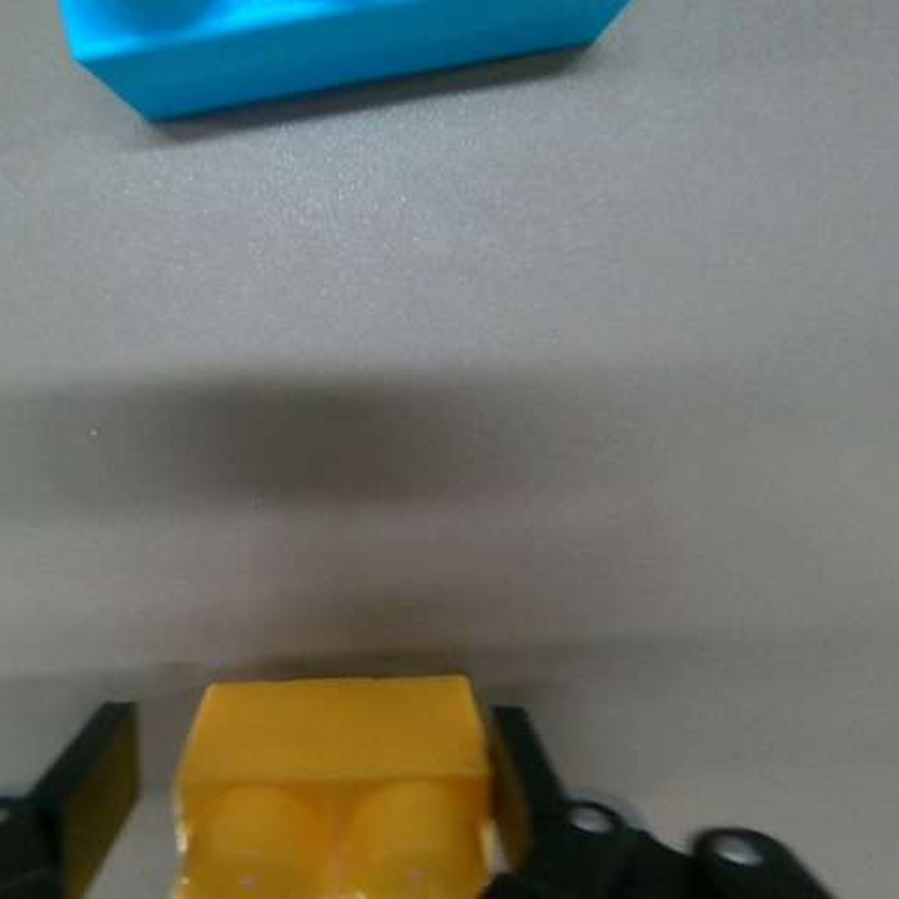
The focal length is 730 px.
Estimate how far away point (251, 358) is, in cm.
15.6
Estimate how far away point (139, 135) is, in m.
0.146
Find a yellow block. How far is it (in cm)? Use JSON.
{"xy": [343, 787], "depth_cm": 14.1}
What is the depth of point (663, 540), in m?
0.167
